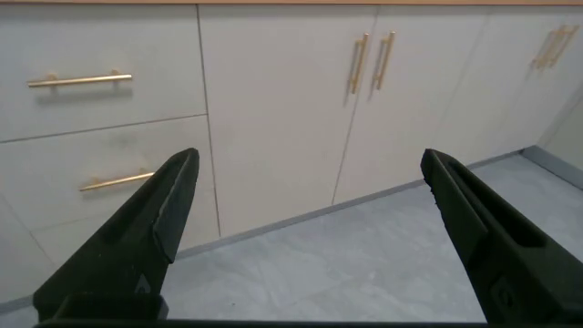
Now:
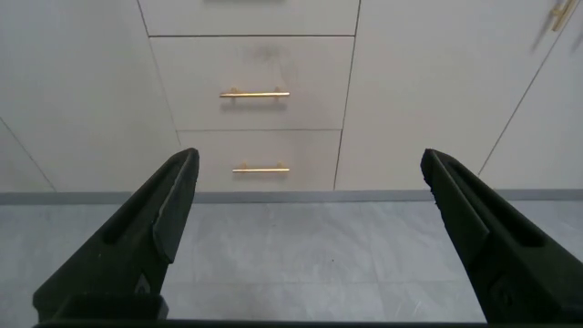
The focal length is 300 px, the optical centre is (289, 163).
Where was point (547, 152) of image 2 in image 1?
[375, 165]
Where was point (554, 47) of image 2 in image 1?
[358, 99]
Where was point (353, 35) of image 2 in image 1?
[206, 114]
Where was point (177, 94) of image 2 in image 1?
[22, 197]
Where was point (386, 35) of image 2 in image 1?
[235, 109]
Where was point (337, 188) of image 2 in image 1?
[223, 234]
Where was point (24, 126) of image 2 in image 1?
out of view
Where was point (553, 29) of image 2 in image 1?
[352, 92]
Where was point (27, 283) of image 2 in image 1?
out of view
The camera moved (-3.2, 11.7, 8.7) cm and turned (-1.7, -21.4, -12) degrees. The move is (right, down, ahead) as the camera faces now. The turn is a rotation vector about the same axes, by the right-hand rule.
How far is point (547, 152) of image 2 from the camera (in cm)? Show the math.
In image 1: (375, 165)
Lens distortion: small
Corrected for the turn = (375, 165) rotated by (1.7, 21.4, 12) degrees = (515, 191)
Disparity in y = 191 - 152 = 39 px
Pixels from centre = 191 - 163 = 28 px
Depth = (focal length × move down - pixels from centre × move ahead) / disparity = (300 × 11.7 - 28 × 8.7) / 39 = (3510 - 243.6) / 39 = 3266.4 / 39 = 83.8 cm
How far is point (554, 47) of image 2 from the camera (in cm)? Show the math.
In image 1: (358, 99)
Lens distortion: small
Corrected for the turn = (358, 99) rotated by (1.7, 21.4, 12) degrees = (511, 109)
Disparity in y = 109 - 47 = 62 px
Pixels from centre = 109 - 163 = -54 px
Depth = (focal length × move down - pixels from centre × move ahead) / disparity = (300 × 11.7 - (-54) × 8.7) / 62 = (3510 - (-469.8)) / 62 = 3979.8 / 62 = 64.2 cm
